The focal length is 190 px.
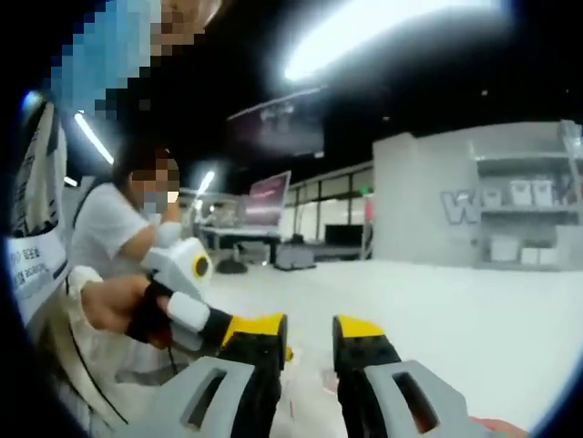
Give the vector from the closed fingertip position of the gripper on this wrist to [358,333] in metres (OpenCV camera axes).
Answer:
(0.015, -0.003, -0.046)

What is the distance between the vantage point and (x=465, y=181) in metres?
2.436

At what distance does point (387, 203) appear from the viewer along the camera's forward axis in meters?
3.599

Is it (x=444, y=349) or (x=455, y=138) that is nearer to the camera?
(x=444, y=349)

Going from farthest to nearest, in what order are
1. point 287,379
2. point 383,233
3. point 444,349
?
point 383,233
point 444,349
point 287,379

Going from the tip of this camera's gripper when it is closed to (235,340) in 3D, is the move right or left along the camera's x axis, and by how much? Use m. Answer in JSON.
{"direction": "left", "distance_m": 0.043}

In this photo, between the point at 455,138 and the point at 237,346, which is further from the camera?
the point at 455,138

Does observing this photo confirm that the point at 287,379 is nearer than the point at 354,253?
Yes

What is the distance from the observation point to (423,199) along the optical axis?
10.079ft

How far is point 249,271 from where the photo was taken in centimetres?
58.9

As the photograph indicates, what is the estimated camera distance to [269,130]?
835mm

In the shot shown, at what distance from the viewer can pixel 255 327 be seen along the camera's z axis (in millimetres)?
89

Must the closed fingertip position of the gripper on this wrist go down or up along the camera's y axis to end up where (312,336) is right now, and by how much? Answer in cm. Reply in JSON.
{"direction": "down", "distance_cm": 8.8}

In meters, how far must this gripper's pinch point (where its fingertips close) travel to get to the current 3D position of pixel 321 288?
0.357

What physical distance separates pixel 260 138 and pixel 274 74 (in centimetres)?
193.2

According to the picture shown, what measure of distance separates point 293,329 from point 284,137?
2.562 ft

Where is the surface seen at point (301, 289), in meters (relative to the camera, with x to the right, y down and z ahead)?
(-0.005, 0.153, 0.447)

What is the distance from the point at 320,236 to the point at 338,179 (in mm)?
1572

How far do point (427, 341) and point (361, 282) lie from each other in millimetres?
375

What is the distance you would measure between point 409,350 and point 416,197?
12.026 ft

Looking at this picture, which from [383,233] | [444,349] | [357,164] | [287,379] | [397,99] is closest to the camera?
[287,379]

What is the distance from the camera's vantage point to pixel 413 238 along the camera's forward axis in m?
3.163

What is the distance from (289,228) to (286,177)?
199.94 inches

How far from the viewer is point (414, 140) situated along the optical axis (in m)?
3.206

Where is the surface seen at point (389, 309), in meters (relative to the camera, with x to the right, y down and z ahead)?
(0.165, 0.162, 0.323)

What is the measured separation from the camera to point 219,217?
490.5 cm

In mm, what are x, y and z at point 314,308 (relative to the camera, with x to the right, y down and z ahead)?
(20, 150, 326)
